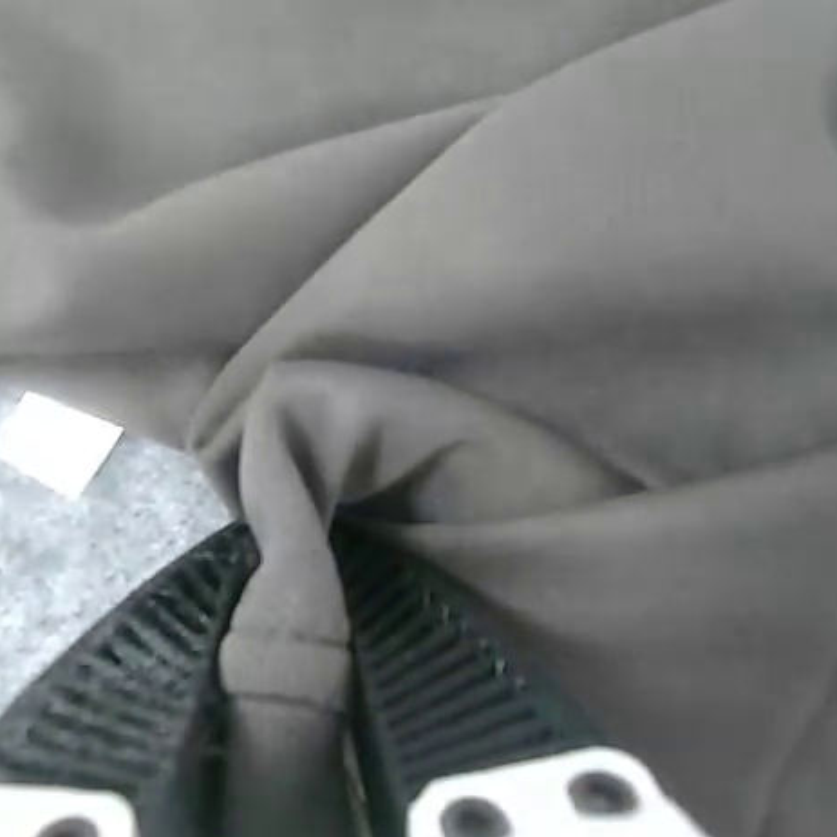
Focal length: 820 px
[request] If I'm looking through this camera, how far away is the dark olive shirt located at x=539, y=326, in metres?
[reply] 0.119 metres
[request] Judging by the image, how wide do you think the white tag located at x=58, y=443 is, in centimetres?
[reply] 1.5 centimetres
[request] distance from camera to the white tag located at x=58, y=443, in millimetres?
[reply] 123 millimetres
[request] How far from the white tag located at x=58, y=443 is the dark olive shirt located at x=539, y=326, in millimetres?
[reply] 73 millimetres
